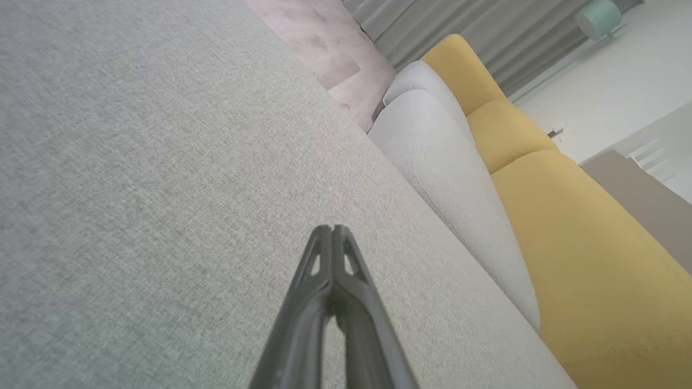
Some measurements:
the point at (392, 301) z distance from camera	23 centimetres
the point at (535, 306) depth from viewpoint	78 centimetres
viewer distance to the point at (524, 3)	307 centimetres
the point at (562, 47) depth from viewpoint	317 centimetres
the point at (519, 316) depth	48 centimetres
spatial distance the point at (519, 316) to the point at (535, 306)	38 centimetres
